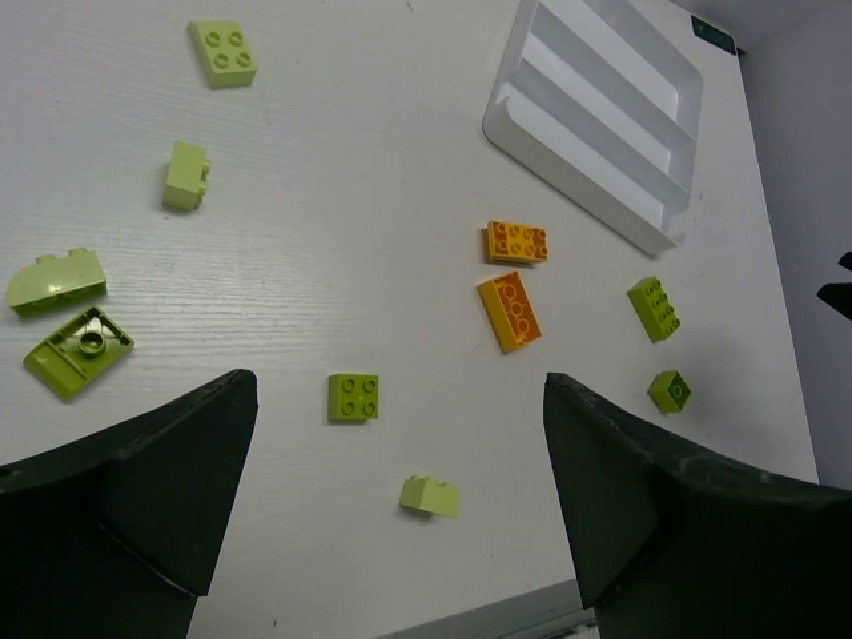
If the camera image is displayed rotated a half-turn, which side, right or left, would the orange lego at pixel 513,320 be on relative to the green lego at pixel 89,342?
left
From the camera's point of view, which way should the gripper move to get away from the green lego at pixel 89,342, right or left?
right
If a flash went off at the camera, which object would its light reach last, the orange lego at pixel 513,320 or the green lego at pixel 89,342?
the orange lego
